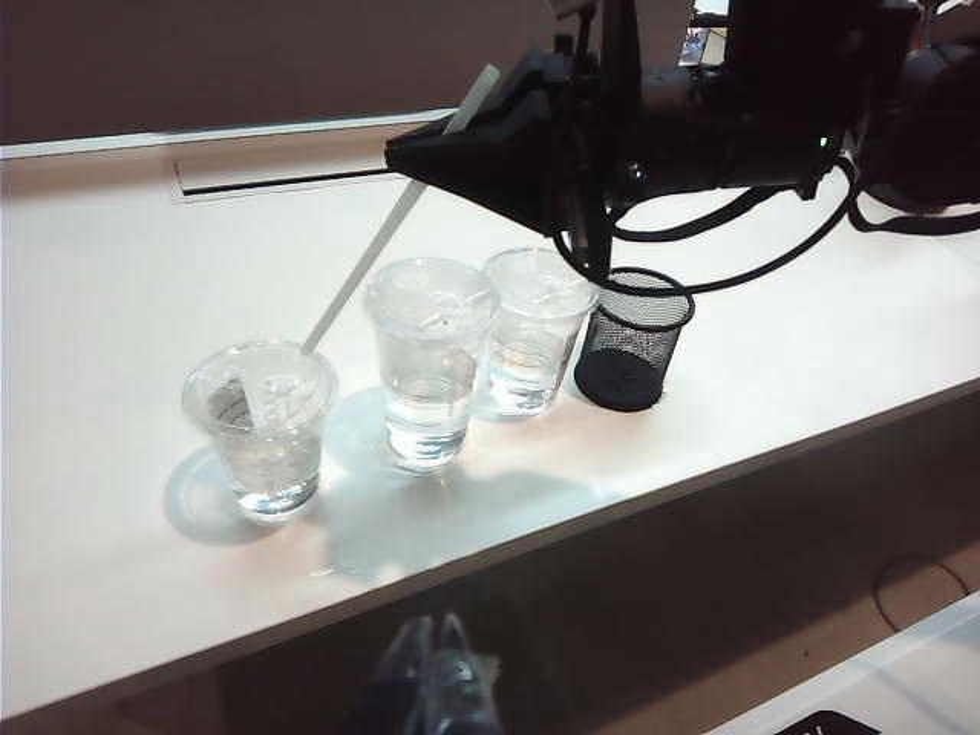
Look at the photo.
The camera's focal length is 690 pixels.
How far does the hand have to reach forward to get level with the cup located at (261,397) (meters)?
Around 0.329 m
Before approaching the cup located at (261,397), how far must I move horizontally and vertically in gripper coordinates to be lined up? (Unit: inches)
6.1 in to the left, 6.3 in down
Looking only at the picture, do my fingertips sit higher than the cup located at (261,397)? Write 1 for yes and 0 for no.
0
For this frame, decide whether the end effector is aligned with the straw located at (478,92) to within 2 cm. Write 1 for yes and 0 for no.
0
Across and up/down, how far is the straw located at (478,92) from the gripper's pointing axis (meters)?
0.005 m to the left, 0.035 m up
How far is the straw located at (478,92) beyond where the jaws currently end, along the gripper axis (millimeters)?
Around 279 mm
